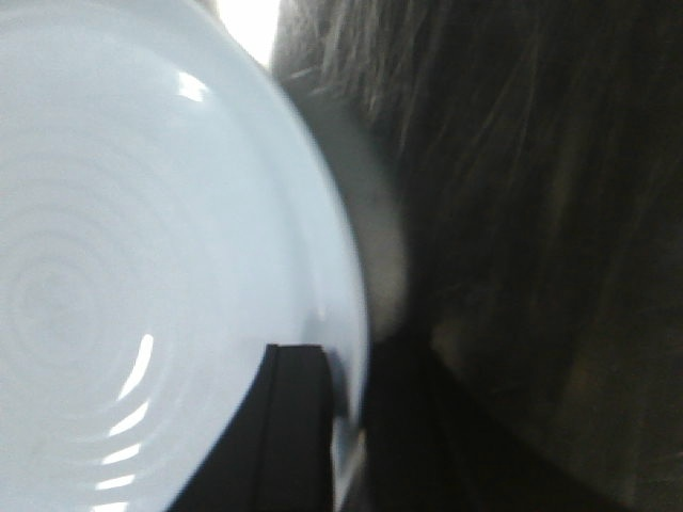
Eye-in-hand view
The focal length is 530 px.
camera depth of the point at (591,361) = 12.2 cm
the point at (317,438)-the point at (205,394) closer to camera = the point at (317,438)
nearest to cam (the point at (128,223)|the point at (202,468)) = the point at (202,468)
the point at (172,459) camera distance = 14.6 cm
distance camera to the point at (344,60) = 13.3 cm
